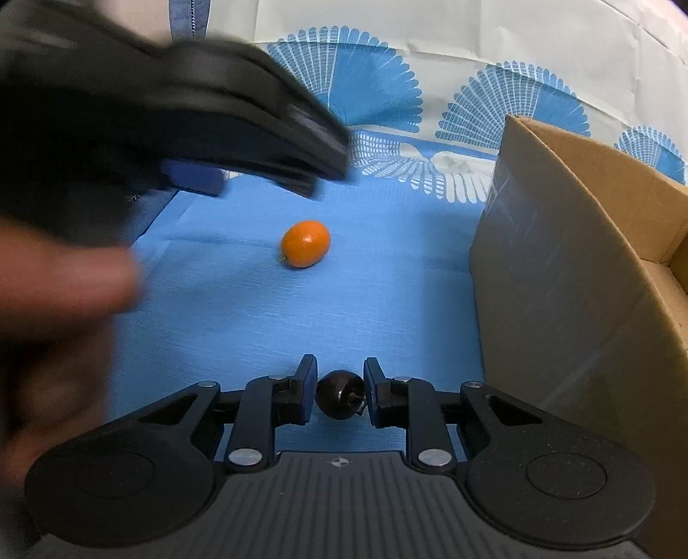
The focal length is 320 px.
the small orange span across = 4 cm
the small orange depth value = 25 cm
